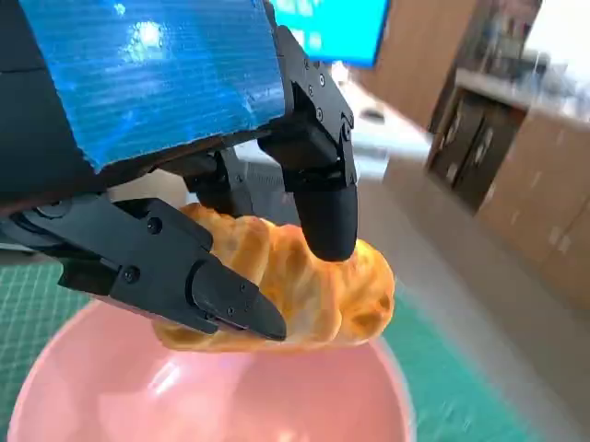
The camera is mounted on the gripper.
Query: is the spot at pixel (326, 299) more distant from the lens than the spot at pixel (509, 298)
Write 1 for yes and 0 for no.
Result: 0
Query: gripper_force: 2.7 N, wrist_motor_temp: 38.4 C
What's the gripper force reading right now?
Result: The gripper force reads 2.7 N.
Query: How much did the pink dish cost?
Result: I can't tell its price from a photo.
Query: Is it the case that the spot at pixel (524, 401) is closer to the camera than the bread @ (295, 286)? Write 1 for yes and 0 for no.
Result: 0
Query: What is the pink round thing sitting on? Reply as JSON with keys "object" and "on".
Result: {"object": "pink round dish", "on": "green surface"}
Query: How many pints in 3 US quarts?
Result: 6 pints
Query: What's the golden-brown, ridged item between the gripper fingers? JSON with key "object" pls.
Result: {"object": "bread"}
